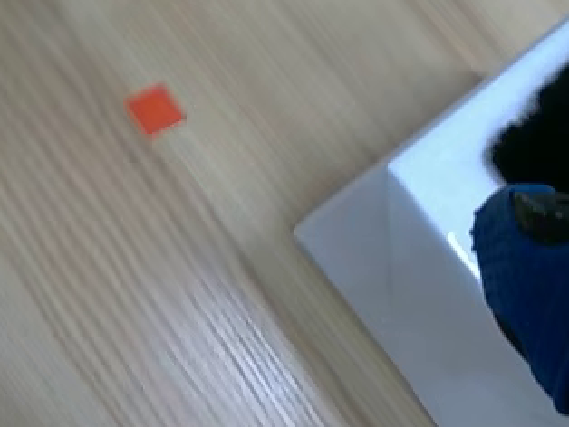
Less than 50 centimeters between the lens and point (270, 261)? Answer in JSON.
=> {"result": true}
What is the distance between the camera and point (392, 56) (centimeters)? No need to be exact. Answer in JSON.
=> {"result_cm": 35}
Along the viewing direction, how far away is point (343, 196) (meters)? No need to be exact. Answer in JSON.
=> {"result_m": 0.26}
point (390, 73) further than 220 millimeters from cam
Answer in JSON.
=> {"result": true}
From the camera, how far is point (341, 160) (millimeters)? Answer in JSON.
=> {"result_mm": 322}
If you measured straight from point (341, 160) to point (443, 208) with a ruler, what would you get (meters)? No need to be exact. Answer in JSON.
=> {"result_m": 0.10}
